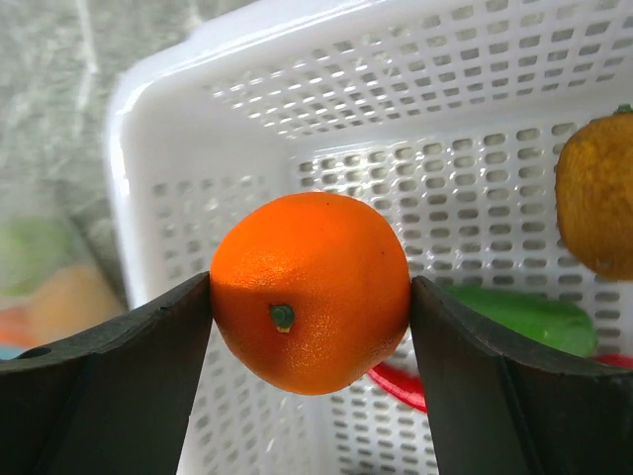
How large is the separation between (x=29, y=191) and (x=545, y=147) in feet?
1.472

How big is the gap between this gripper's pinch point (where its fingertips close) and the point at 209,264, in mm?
83

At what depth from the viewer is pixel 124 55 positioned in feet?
0.990

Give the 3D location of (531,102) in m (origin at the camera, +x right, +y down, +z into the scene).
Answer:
(0.101, -0.065, 0.188)

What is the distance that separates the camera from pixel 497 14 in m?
0.126

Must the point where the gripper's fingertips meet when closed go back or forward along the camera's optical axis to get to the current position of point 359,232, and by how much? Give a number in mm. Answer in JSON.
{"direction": "back", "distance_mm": 24}

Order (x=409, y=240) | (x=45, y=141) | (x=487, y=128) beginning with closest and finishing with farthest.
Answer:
(x=487, y=128) → (x=409, y=240) → (x=45, y=141)

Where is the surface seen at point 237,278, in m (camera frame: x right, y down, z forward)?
(-0.027, 0.014, 0.123)

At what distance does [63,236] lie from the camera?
1.192 feet

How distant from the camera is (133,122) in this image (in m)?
0.171

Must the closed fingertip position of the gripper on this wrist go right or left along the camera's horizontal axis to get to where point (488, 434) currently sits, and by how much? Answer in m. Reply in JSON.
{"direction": "right", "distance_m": 0.037}

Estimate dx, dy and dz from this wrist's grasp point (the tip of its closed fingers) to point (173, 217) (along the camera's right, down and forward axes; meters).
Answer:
(-0.070, -0.027, 0.044)

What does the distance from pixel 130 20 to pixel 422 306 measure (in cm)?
30.9

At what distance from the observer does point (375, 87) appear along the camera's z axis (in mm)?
176

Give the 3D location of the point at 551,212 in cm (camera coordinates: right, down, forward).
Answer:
(11.7, -1.2, 19.8)

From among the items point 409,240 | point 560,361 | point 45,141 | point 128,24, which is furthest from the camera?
point 45,141

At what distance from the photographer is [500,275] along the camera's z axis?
0.214 meters

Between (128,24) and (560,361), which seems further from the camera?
(128,24)

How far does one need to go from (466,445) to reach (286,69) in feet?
0.467

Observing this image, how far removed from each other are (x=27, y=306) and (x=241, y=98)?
263mm

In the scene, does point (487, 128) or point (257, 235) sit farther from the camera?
point (487, 128)

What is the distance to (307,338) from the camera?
4.65 inches

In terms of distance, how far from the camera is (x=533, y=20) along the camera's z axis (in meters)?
0.129

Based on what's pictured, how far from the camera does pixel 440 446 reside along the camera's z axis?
0.346ft

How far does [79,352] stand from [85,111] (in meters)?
0.329

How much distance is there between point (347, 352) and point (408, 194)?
13.0 cm

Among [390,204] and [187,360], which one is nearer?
[187,360]
